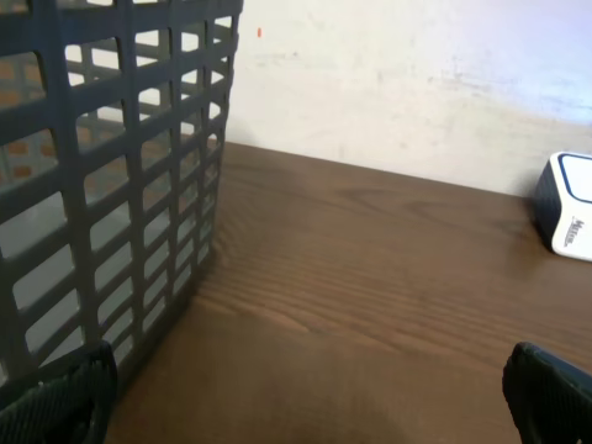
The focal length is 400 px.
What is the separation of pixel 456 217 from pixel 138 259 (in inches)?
16.25

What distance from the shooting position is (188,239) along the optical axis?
268mm

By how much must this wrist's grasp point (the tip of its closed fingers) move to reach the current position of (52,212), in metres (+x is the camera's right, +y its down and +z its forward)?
(-0.088, -0.037, 0.048)

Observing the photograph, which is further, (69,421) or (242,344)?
(242,344)

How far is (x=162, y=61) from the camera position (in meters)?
0.176

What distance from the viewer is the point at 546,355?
82mm

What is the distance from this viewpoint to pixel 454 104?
0.539 metres

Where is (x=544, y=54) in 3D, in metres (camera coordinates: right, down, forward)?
(0.311, -0.209, 0.487)

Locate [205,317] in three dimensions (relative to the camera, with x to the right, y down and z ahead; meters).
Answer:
(-0.072, 0.077, 0.323)

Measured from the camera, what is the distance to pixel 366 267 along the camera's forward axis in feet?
1.313

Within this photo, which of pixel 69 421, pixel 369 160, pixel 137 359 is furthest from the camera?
pixel 369 160

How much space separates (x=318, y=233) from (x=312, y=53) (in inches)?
10.57

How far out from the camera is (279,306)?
0.341 meters

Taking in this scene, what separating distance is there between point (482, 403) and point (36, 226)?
0.292 meters

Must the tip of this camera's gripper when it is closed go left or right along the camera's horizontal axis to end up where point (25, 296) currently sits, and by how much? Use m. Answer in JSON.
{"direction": "left", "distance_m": 0.097}

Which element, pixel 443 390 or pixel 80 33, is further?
pixel 443 390

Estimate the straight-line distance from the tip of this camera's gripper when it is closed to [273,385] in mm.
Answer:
198

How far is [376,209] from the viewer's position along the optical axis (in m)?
0.501

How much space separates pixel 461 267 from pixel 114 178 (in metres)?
0.356

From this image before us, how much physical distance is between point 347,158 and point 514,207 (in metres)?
0.248

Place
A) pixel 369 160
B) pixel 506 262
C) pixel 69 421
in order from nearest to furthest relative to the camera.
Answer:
pixel 69 421 → pixel 506 262 → pixel 369 160

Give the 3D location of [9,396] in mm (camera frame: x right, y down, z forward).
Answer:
(-48, 29, 68)

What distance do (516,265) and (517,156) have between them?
203 millimetres

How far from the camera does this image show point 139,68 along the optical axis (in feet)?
0.525

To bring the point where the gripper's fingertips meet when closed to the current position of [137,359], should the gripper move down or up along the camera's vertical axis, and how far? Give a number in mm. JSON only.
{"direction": "down", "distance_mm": 54}

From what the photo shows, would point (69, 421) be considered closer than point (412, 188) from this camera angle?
Yes

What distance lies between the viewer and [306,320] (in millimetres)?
331
